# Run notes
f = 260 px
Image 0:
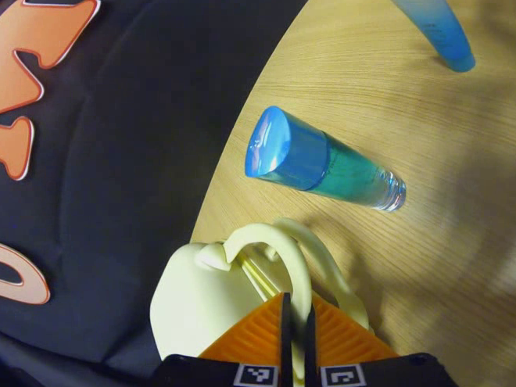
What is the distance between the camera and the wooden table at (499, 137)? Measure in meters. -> The wooden table at (499, 137) sits about 0.127 metres away.
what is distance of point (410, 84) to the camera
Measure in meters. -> Its depth is about 0.204 metres.
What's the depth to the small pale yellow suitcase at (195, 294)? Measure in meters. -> 0.194 metres, roughly.
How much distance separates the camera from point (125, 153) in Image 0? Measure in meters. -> Roughly 0.435 metres.
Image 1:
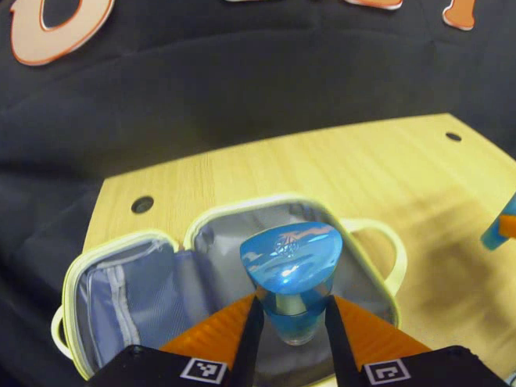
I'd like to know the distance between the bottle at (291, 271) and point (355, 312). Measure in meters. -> It comes to 0.061 metres.
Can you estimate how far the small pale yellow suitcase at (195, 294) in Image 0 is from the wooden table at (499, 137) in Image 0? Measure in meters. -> They're about 0.298 metres apart.
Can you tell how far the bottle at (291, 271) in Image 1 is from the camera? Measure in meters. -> Roughly 0.090 metres from the viewpoint.
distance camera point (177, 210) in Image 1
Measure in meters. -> 0.474 metres.
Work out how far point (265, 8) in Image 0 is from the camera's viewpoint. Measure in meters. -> 0.387 metres, roughly.
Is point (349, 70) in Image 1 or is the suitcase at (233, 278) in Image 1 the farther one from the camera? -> Point (349, 70) in Image 1.
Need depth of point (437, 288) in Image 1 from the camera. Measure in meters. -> That's 0.253 metres.
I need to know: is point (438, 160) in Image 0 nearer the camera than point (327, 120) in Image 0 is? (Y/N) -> Y.
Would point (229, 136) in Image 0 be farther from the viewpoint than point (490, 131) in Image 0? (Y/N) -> Y.
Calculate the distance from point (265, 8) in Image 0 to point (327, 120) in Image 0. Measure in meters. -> Approximately 0.348 metres.
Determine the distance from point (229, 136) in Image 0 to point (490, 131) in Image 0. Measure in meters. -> I get 0.486 metres.
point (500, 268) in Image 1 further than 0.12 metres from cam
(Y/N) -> Y.
